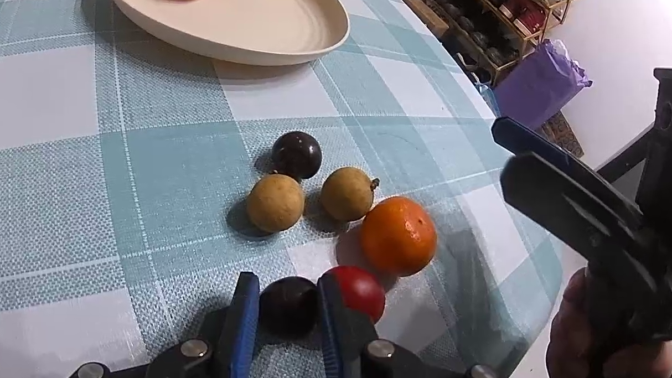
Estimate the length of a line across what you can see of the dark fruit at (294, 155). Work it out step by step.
True size ≈ 2.5 cm
Edges: (272, 155), (321, 155)
Size in the image = 321 - 272 = 49 px
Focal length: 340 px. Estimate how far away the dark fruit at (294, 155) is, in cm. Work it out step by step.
Depth = focal length × true size / size in the image = 340 × 2.5 / 49 = 17.3 cm
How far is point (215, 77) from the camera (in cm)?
19.4
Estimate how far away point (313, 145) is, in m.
0.17
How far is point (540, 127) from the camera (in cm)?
129.2
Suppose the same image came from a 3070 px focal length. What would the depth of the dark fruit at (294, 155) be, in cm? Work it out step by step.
Depth = focal length × true size / size in the image = 3070 × 2.5 / 49 = 156.6 cm
